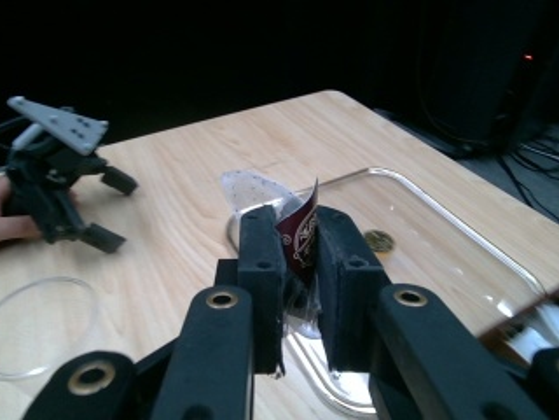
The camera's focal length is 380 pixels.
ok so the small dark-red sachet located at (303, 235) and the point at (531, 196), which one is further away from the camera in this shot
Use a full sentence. Between the small dark-red sachet located at (303, 235) and the point at (531, 196), the one lying at greater depth is the point at (531, 196).
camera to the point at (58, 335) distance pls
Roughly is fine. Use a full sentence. Along the camera's viewing axis, the point at (58, 335) is 32 cm out.
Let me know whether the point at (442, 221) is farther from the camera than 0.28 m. yes
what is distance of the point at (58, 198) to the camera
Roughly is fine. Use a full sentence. The camera is separated from the point at (58, 198) by 35 cm.
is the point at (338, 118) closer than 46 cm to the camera no
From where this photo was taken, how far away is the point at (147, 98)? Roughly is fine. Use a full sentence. The distance between the lens and the point at (147, 98) is 122 cm.
